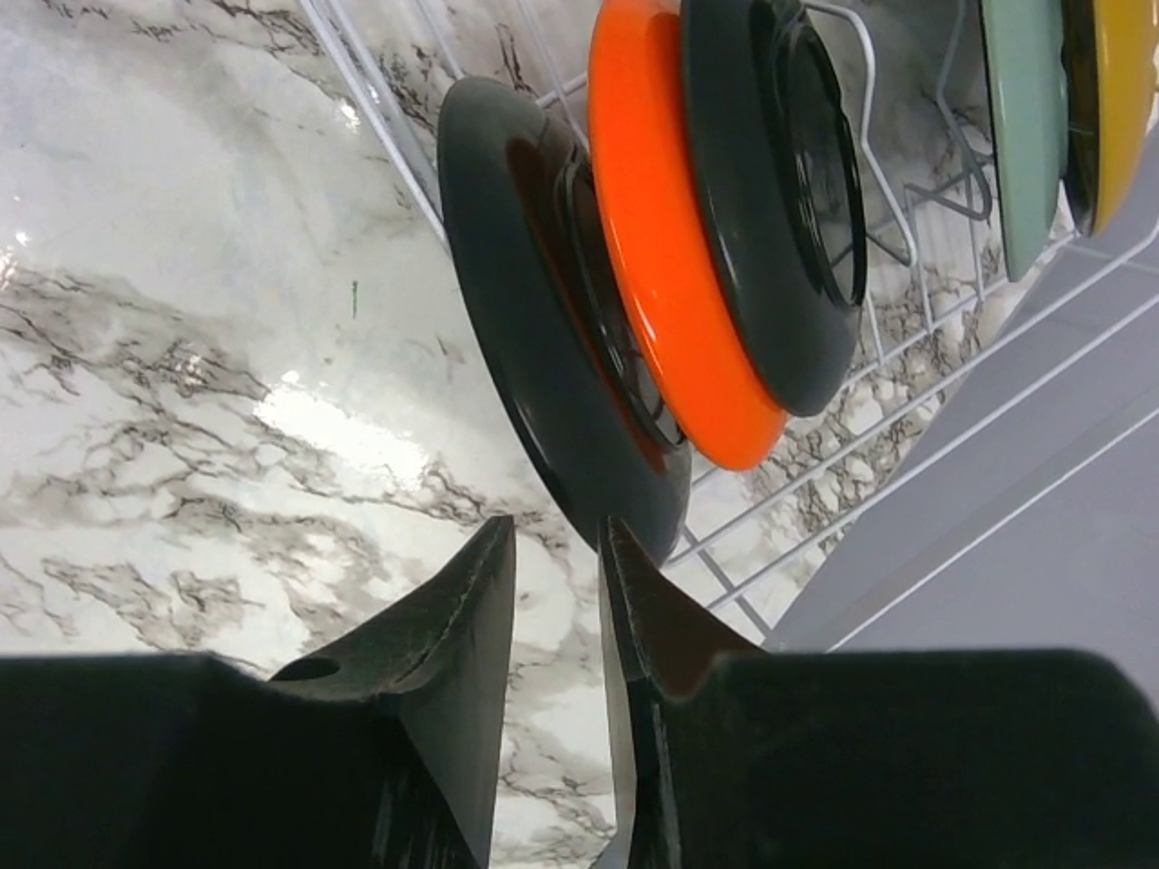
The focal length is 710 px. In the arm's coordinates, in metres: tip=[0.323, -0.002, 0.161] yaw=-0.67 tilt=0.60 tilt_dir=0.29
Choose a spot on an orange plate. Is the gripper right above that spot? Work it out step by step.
Orange plate: at (718, 399)
Where the gripper would land: (428, 354)
Offset right in the picture ≈ 0.058 m
Offset up in the picture ≈ 0.011 m, after correcting for the viewing angle (in raw pixels, the point is below the landing spot)
Picture right, in the arm's axes = (cos(yaw), sin(yaw)) = (cos(-0.67), sin(-0.67)) = (0.784, -0.621)
Picture up, in the arm's axes = (-sin(yaw), cos(yaw)) = (0.621, 0.784)
Move = offset right × picture right + offset up × picture up = 0.058 × (0.784, -0.621) + 0.011 × (0.621, 0.784) = (0.052, -0.027) m
Goal = tip + move = (0.323, -0.002) + (0.052, -0.027) = (0.375, -0.029) m
Length of the move = √(0.052² + (-0.027)²) = 0.059 m
Lined up (within 0.02 m)? 0.059 ≥ 0.02, so no
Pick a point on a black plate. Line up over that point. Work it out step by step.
Black plate: at (605, 448)
Where the gripper would land: (428, 354)
Offset right in the picture ≈ 0.020 m
Offset up in the picture ≈ 0.007 m, after correcting for the viewing angle (in raw pixels, the point is below the landing spot)
Picture right, in the arm's axes = (cos(yaw), sin(yaw)) = (cos(-0.67), sin(-0.67)) = (0.784, -0.621)
Picture up, in the arm's axes = (-sin(yaw), cos(yaw)) = (0.621, 0.784)
Move = offset right × picture right + offset up × picture up = 0.020 × (0.784, -0.621) + 0.007 × (0.621, 0.784) = (0.020, -0.007) m
Goal = tip + move = (0.323, -0.002) + (0.020, -0.007) = (0.343, -0.009) m
Length of the move = √(0.020² + (-0.007)²) = 0.021 m
Already lined up (within 0.02 m)? 0.021 ≥ 0.02, so no
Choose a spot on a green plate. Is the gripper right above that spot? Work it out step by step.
Green plate: at (1020, 28)
Where the gripper would land: (428, 354)
Offset right in the picture ≈ 0.141 m
Offset up in the picture ≈ 0.103 m
Picture right, in the arm's axes = (cos(yaw), sin(yaw)) = (cos(-0.67), sin(-0.67)) = (0.784, -0.621)
Picture up, in the arm's axes = (-sin(yaw), cos(yaw)) = (0.621, 0.784)
Move = offset right × picture right + offset up × picture up = 0.141 × (0.784, -0.621) + 0.103 × (0.621, 0.784) = (0.175, -0.007) m
Goal = tip + move = (0.323, -0.002) + (0.175, -0.007) = (0.498, -0.009) m
Length of the move = √(0.175² + (-0.007)²) = 0.175 m
Lined up (within 0.02 m)? 0.175 ≥ 0.02, so no
